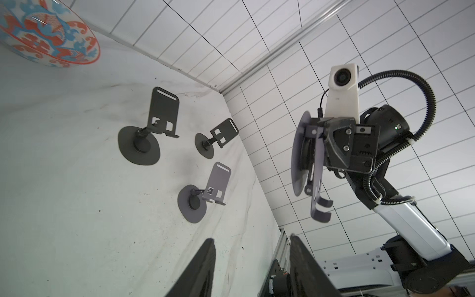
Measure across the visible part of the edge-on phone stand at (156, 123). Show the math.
Actual size ≈ 14.6 cm
Endpoints: (128, 160), (177, 98)
Size in the image = √((177 - 128)² + (160 - 98)²) = 79 px
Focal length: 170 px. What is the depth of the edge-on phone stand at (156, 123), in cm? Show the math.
Depth = focal length · actual size / size in the image = 170 · 14.6 / 79 = 31.4 cm
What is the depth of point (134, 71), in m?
0.414
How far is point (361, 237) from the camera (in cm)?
67.2
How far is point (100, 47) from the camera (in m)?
0.360
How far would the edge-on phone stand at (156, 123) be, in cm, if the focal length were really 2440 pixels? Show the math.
Depth = focal length · actual size / size in the image = 2440 · 14.6 / 79 = 450.9 cm
